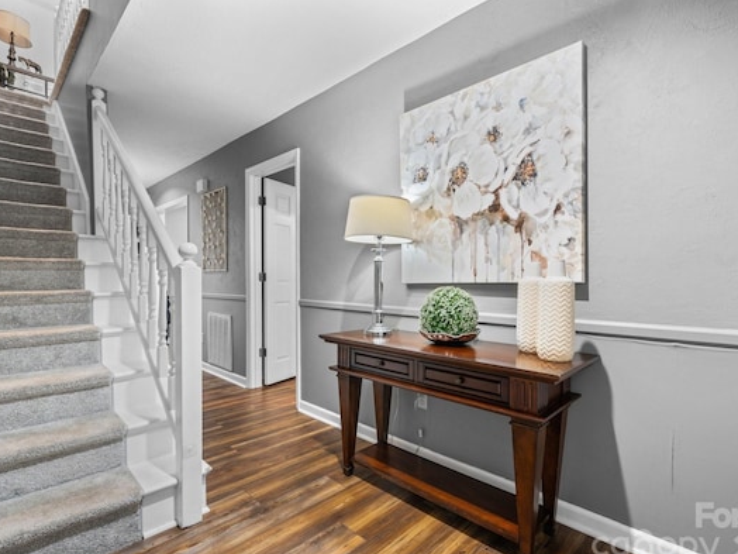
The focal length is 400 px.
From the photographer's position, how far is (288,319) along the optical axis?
157 inches

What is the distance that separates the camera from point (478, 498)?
1658 millimetres

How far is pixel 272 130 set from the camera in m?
3.41

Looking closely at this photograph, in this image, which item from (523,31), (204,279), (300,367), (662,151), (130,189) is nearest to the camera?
(662,151)

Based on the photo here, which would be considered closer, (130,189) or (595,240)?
(595,240)

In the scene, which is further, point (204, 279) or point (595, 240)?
point (204, 279)

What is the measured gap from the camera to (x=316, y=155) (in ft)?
9.74

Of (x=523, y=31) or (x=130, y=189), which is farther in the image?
(x=130, y=189)

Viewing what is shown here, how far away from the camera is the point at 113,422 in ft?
5.80

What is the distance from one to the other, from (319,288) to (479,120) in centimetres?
163

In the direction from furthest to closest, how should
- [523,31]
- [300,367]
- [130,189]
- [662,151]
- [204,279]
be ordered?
1. [204,279]
2. [300,367]
3. [130,189]
4. [523,31]
5. [662,151]

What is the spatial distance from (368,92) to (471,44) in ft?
2.48

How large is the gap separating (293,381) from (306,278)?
4.52 feet

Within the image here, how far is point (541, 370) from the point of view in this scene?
1.31 m

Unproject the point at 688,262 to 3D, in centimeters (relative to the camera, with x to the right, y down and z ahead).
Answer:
(112, -5, 135)

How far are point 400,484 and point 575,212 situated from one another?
4.59ft

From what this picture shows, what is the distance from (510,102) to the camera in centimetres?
181

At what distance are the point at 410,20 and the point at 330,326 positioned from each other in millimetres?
1926

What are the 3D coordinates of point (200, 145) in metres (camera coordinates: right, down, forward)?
(-1.62, -1.27, 4.03)

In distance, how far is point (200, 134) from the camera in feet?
12.3

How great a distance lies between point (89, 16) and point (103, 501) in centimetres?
305

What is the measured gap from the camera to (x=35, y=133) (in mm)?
3324

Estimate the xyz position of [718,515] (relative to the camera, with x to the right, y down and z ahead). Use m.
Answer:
(1.19, 0.81, 1.30)
